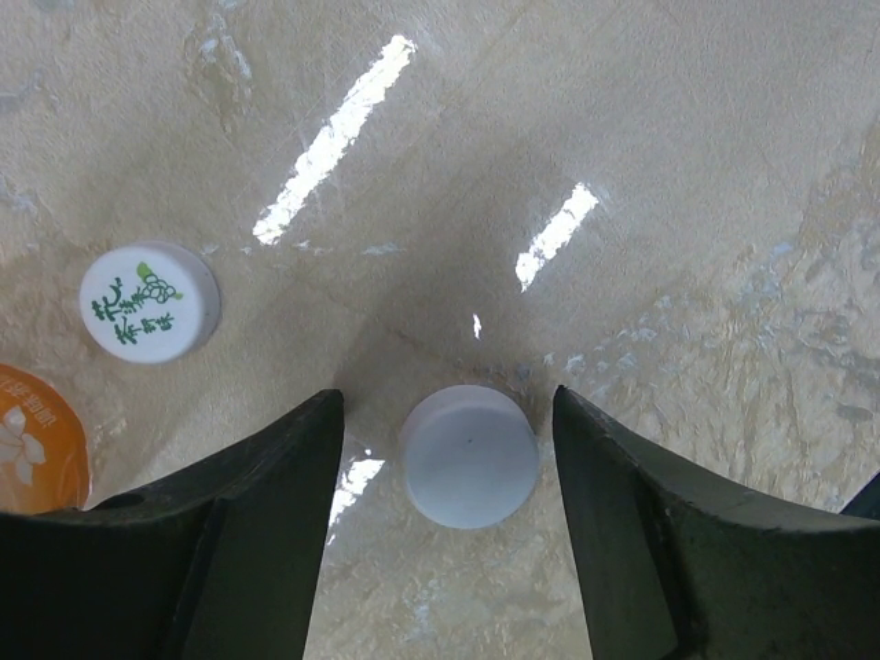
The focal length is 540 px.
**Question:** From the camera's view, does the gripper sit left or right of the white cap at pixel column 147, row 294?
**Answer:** Right

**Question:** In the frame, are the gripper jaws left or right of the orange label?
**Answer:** Right

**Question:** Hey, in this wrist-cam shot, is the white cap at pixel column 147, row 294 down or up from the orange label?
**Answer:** Up

